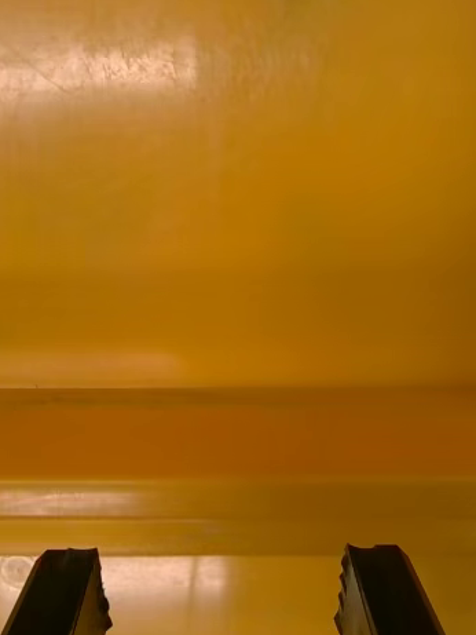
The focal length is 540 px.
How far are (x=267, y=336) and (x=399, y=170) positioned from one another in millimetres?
86

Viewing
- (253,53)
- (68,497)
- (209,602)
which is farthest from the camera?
(209,602)

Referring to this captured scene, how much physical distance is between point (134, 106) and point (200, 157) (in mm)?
32

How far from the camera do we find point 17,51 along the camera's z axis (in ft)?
0.67

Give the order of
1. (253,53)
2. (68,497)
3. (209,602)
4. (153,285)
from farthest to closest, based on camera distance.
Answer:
(209,602) > (153,285) > (253,53) > (68,497)

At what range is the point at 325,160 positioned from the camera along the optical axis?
0.21 metres

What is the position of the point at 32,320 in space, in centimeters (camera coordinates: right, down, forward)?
(-8.8, 0.1, 23.0)

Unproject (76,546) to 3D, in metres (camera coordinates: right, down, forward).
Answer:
(-0.055, 0.078, 0.184)

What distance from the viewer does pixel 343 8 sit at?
0.20 m

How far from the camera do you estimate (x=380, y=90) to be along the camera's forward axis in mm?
205

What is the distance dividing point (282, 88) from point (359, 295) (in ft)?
0.29

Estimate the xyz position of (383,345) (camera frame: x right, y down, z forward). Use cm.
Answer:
(6.2, 1.2, 23.1)

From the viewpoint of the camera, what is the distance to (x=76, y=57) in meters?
0.20

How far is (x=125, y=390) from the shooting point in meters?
0.24

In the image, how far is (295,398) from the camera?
232 millimetres

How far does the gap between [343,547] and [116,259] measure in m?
0.14

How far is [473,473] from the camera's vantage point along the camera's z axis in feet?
0.58

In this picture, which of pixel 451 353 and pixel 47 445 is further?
pixel 451 353

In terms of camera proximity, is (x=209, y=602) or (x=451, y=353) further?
(x=209, y=602)

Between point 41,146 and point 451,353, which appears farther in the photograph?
point 451,353

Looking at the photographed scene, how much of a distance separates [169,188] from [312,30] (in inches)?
3.14

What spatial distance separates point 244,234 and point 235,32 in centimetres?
7.6

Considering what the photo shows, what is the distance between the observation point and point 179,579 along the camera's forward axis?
0.26 m
